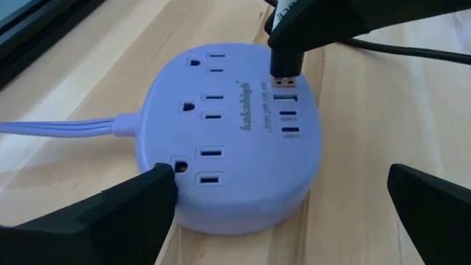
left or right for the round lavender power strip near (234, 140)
left
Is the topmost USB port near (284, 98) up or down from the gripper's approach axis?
up
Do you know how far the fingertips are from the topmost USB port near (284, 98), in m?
0.040 m
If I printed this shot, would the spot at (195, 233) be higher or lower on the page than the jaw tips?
lower
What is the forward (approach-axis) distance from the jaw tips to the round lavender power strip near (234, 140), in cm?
1.0 cm
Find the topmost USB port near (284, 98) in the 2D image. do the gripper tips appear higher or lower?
lower
